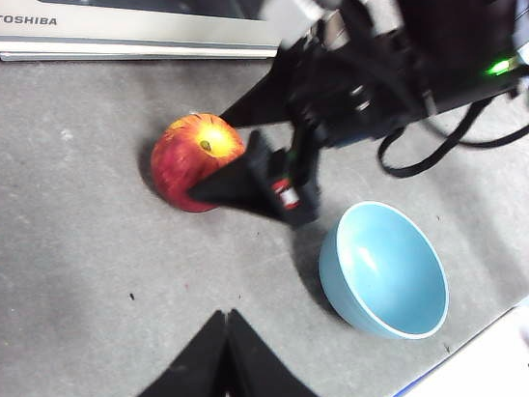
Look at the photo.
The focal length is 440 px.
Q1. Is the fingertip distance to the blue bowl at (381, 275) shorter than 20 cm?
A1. no

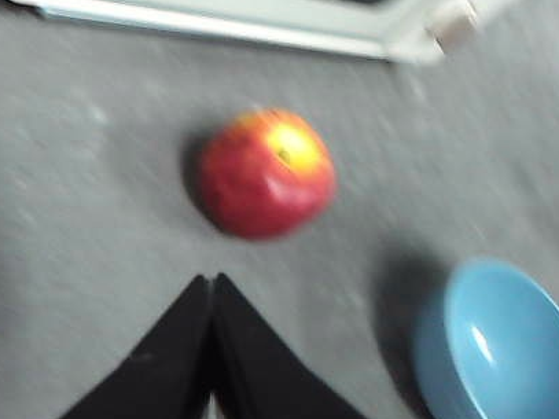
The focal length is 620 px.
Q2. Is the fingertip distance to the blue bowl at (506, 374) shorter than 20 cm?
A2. no

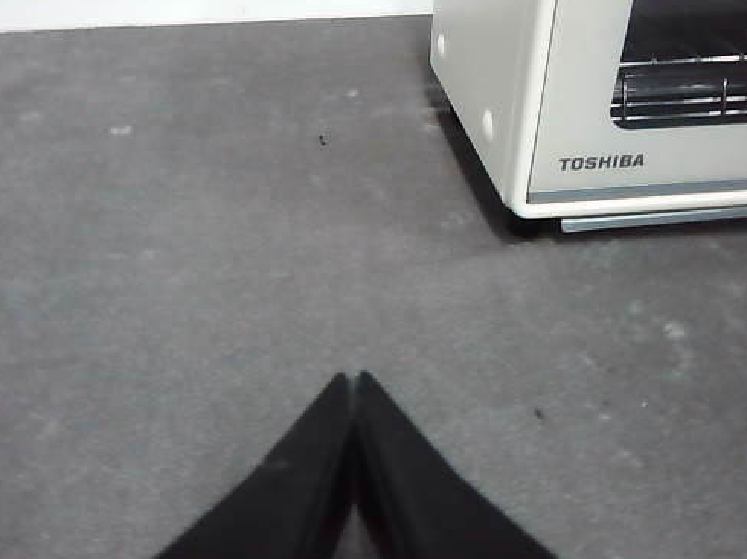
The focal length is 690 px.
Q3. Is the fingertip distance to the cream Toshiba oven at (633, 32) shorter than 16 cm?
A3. no

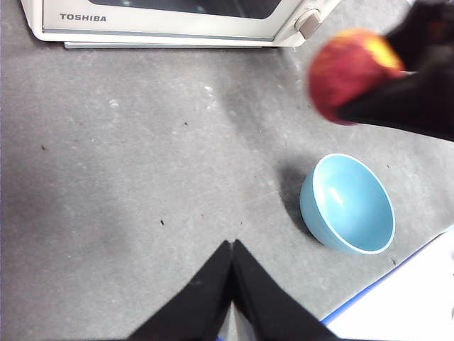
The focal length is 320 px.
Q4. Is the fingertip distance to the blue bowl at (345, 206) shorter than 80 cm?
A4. yes

